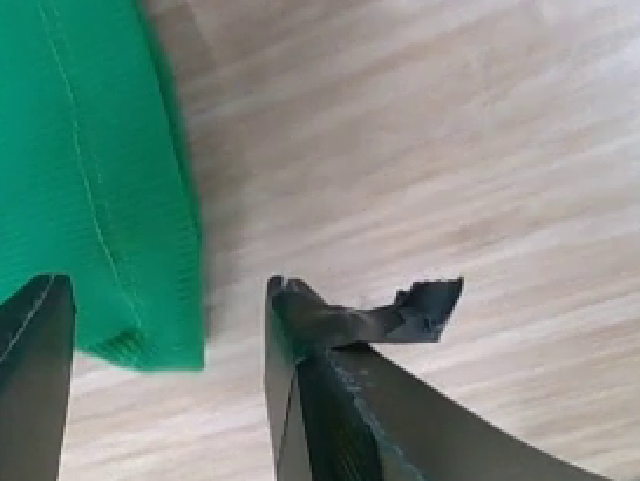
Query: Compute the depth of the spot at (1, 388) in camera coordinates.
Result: 0.095 m.
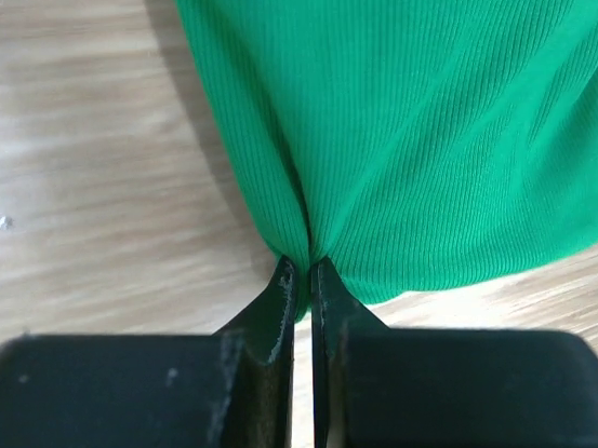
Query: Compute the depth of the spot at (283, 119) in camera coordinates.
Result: 0.129 m.
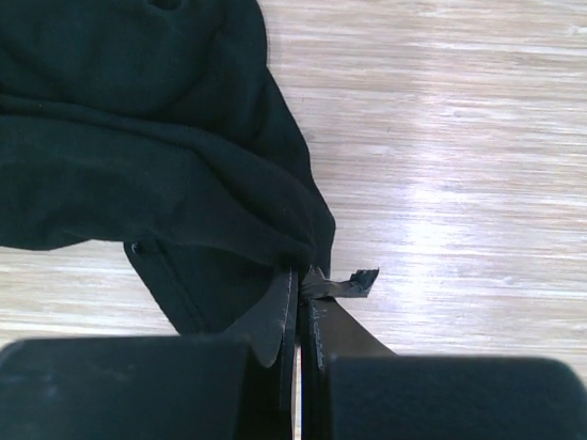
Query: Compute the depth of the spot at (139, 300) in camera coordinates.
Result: 0.235 m.
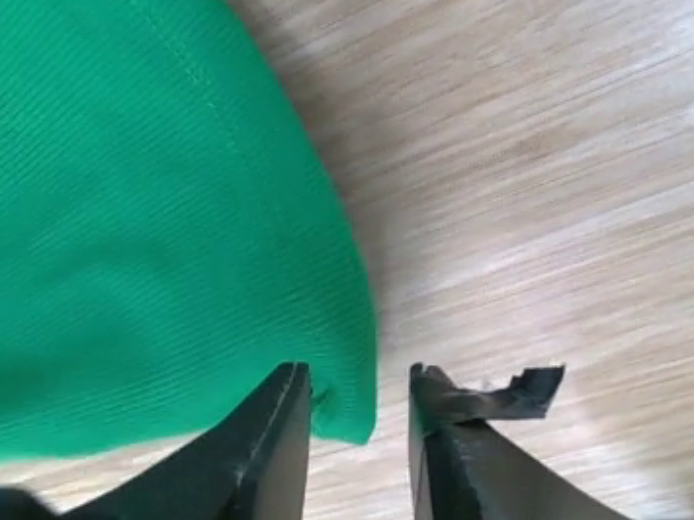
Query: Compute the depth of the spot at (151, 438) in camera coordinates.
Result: 0.205 m.
